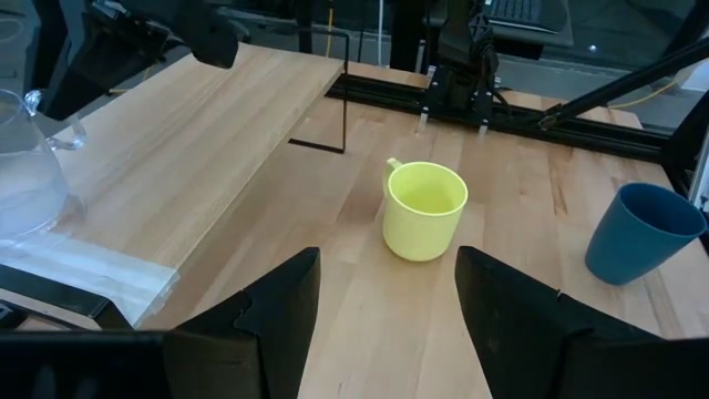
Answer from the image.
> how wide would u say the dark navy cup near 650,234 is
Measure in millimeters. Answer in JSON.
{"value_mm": 80}
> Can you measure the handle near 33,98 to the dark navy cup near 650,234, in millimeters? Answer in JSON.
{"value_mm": 518}
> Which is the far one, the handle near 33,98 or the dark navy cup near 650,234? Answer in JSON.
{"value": "dark navy cup"}
